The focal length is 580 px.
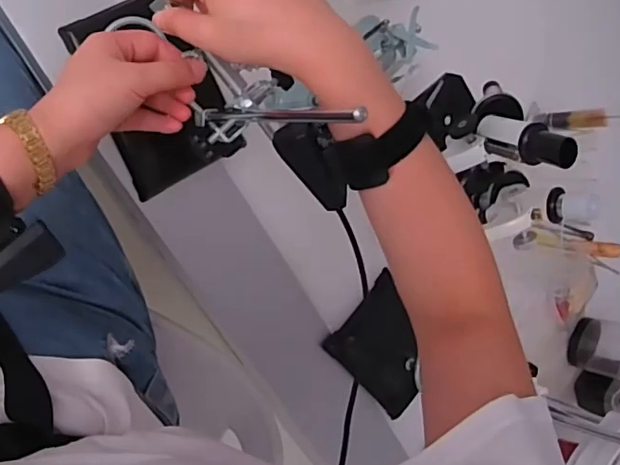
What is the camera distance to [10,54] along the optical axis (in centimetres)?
54.1

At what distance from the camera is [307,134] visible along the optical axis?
15.85 inches

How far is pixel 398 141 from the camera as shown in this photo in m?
0.374

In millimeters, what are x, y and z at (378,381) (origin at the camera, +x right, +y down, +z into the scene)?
(103, 210, 801)

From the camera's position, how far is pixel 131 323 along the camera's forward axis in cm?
50.3

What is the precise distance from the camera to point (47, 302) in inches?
17.31

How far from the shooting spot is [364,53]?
0.369 meters

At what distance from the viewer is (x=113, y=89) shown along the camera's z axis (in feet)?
1.163

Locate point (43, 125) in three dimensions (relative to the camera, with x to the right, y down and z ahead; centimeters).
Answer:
(-16.3, -6.4, 32.7)

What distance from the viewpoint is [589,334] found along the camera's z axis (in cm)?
112.7

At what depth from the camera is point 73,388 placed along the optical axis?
37.3 centimetres

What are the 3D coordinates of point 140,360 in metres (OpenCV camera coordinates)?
(-0.128, 0.105, 0.443)
